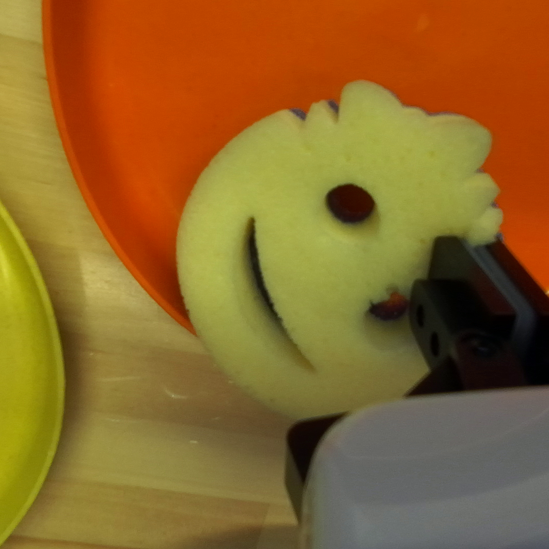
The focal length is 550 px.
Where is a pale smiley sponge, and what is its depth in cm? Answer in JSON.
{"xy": [323, 360], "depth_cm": 17.2}
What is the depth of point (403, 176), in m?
0.148
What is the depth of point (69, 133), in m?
0.173
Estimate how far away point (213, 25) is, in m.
0.190
